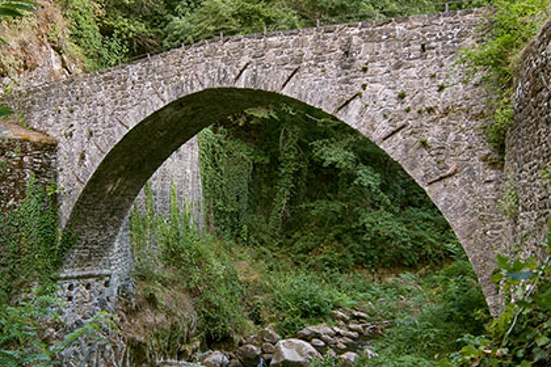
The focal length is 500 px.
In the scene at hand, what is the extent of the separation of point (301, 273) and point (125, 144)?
682 centimetres

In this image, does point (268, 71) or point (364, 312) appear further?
point (364, 312)

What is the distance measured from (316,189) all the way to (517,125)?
1112cm

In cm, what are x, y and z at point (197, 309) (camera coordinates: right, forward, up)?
(-158, 966, -254)

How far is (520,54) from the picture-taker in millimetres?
4605

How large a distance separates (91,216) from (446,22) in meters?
6.15

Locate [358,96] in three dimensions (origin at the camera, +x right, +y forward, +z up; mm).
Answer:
(896, 5785, 957)

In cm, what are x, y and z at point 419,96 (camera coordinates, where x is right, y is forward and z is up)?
(146, 548, 89)

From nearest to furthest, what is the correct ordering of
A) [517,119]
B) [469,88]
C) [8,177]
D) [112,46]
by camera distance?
[517,119] → [469,88] → [8,177] → [112,46]

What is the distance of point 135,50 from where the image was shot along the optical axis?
14.2 m

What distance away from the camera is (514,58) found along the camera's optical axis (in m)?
4.82

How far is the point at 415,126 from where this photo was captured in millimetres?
5461

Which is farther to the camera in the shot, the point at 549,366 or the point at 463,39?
the point at 463,39

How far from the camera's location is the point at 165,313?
9.03 metres

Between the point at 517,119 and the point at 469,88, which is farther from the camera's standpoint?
the point at 469,88

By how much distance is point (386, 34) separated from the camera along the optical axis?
18.8ft

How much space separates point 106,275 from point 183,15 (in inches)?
329

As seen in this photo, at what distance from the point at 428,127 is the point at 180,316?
5.93 meters

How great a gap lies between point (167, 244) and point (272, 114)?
15.6 ft

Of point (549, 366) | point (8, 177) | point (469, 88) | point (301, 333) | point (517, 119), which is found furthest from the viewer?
point (301, 333)

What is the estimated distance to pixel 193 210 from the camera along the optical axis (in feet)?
38.7

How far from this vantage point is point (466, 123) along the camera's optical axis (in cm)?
518

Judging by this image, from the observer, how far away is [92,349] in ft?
25.9
